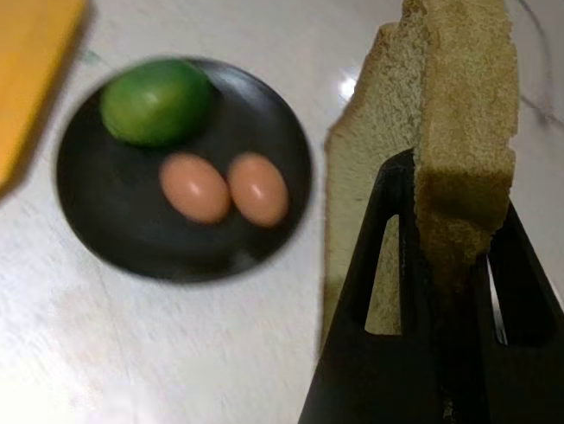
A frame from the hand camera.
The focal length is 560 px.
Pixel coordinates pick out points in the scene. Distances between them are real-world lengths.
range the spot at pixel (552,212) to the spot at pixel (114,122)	41 centimetres.
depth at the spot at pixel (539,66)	59 centimetres.
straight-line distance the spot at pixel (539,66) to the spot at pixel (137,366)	51 centimetres.
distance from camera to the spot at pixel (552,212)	53 centimetres.
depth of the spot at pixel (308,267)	49 centimetres.
